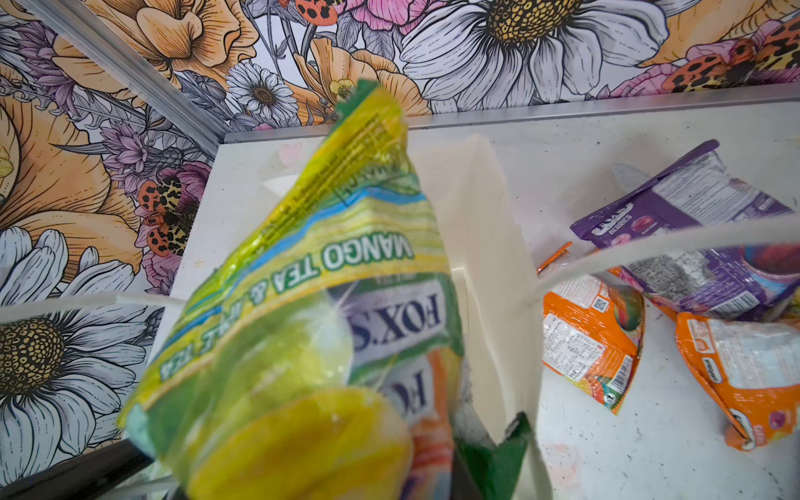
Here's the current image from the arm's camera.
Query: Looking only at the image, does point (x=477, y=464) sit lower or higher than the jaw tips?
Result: Lower.
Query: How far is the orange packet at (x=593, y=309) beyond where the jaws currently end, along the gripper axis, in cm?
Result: 17 cm.
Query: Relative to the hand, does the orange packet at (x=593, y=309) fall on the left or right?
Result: Right.
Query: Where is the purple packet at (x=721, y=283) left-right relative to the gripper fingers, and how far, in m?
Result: 0.30 m right.
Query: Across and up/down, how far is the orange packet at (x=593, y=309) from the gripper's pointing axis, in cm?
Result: 21 cm right, then 8 cm down.
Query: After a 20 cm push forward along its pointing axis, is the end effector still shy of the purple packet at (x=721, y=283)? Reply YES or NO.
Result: NO.
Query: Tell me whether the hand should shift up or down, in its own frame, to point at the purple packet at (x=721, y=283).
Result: Down.
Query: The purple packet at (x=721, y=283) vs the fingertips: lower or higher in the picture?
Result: Higher.
